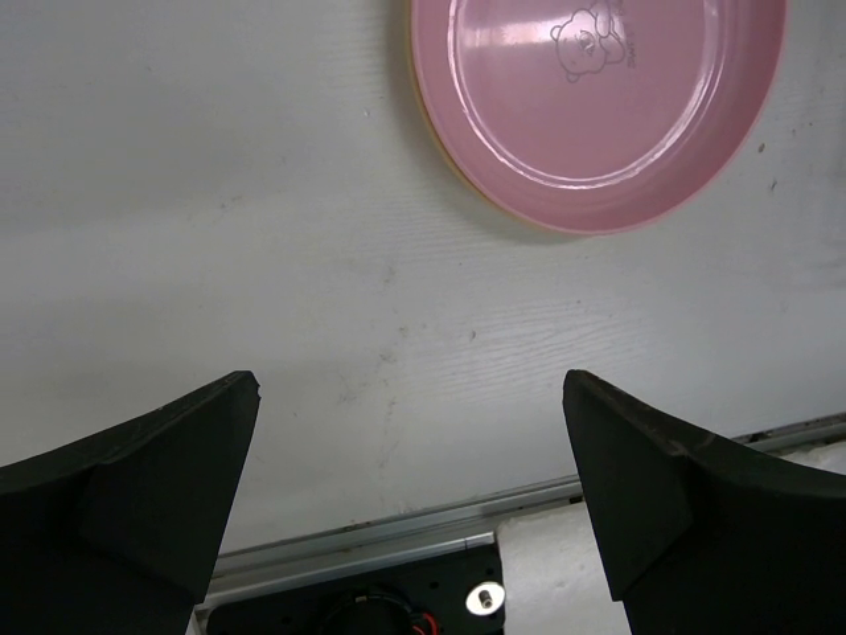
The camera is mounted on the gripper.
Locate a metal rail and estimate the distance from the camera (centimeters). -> 395,536, 34.6 cm
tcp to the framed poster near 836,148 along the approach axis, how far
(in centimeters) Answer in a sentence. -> I can't spot any framed poster.
